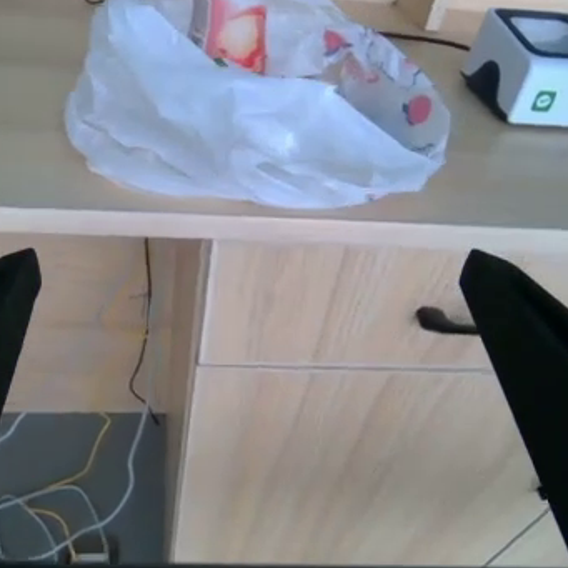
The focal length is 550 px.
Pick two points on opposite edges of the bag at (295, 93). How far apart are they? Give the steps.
Actual size ~ 27.2 cm
Endpoints: (83, 72), (446, 109)
Size in pixels = sqrt((446 - 83)**2 + (109 - 72)**2) = 365 px
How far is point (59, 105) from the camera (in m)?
0.442
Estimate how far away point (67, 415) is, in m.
1.282
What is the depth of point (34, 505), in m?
1.152
